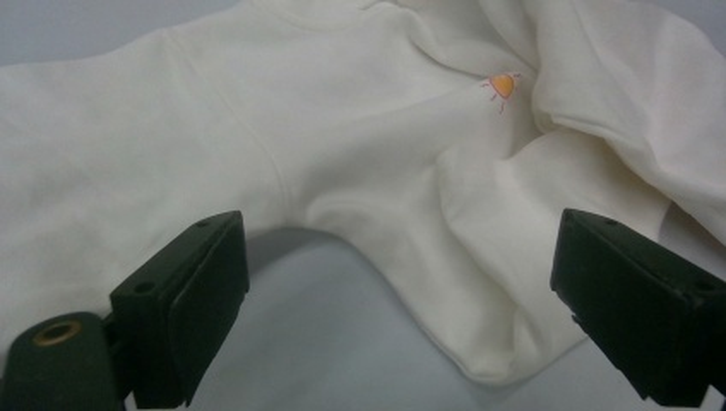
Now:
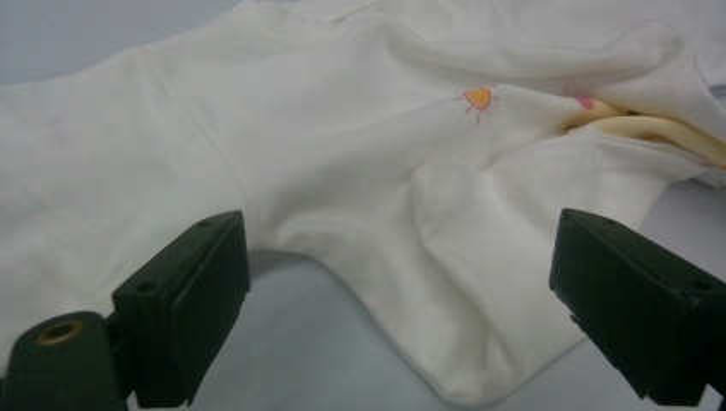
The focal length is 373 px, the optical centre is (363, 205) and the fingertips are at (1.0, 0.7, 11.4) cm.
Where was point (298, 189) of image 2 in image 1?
[327, 168]
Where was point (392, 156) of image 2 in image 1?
[418, 140]
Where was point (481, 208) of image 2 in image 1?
[505, 195]
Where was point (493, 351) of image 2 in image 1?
[521, 332]
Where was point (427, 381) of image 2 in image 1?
[453, 360]
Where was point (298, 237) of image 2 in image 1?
[327, 215]
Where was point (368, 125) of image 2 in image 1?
[394, 110]
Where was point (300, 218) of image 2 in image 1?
[329, 197]
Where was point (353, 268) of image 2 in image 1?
[380, 248]
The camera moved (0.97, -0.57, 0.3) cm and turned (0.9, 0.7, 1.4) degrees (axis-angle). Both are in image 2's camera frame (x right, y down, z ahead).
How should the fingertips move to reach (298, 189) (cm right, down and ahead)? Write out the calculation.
Same point in image 1: (327, 168)
Lens distortion: small
With the camera's turn undone = (327, 168) rotated by (-0.9, -0.7, -1.4) degrees = (322, 175)
Disparity in x = 322 - 298 = 24 px
Pixels from centre = 322 - 363 = -41 px
Depth = (focal length · move right - pixels from centre · move ahead) / disparity = (373 · 0.97 - (-41) · 0.3) / 24 = (361.81 - (-12.3)) / 24 = 374.11 / 24 = 15.6 cm
Right of the camera = (x - centre x) · depth / focal length = (298 - 363) · 15.6 / 373 = -2.7 cm
Down from the camera = (y - centre y) · depth / focal length = (189 - 205) · 15.6 / 373 = -0.7 cm
Offset = (right, down, depth) - fingertips = (-2.7, -0.7, 15.6) - (1.0, 0.7, 11.4) = (-3.7, -1.4, 4.2) cm
If I closed now, would that point be between the fingertips? no
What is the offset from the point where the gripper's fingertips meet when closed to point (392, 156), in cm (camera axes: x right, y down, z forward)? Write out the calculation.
Same point in image 1: (418, 140)
Lens distortion: small
With the camera's turn undone = (418, 140) rotated by (-0.9, -0.7, -1.4) degrees = (412, 145)
Disparity in x = 412 - 392 = 20 px
Pixels from centre = 412 - 363 = 49 px
Depth = (focal length · move right - pixels from centre · move ahead) / disparity = (373 · 0.97 - 49 · 0.3) / 20 = (361.81 - 14.7) / 20 = 347.11 / 20 = 17.4 cm
Right of the camera = (x - centre x) · depth / focal length = (392 - 363) · 17.4 / 373 = 1.4 cm
Down from the camera = (y - centre y) · depth / focal length = (156 - 205) · 17.4 / 373 = -2.3 cm
Offset = (right, down, depth) - fingertips = (1.4, -2.3, 17.4) - (1.0, 0.7, 11.4) = (0.4, -3.0, 6.0) cm
If I closed now, would that point be between the fingertips? no
